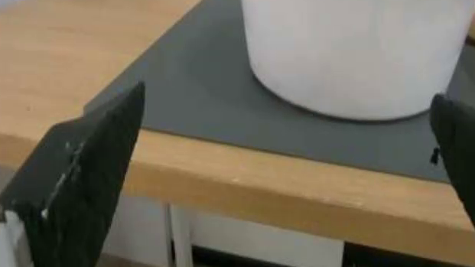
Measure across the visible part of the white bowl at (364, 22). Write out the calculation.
True size ≈ 17.7 cm
Edge pixels: (243, 10), (466, 33)
Size in the image = √((466 - 243)² + (33 - 10)²) = 224 px
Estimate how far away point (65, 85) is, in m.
0.346
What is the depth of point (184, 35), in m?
0.438
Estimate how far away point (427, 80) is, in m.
0.292
